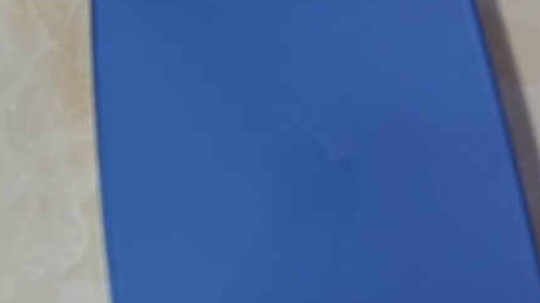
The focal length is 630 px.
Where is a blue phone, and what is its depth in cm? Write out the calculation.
Pixel: (323, 260)
Opposite edges: (100, 180), (506, 128)
Apparent span = sqrt((506 - 100)^2 + (180 - 128)^2) = 409 px
Real span ≈ 6.9 cm
Distance = focal length * real span / apparent span = 630 * 6.9 / 409 = 10.6 cm
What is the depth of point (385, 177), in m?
0.102
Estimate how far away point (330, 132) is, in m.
0.104
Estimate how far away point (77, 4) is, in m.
0.147
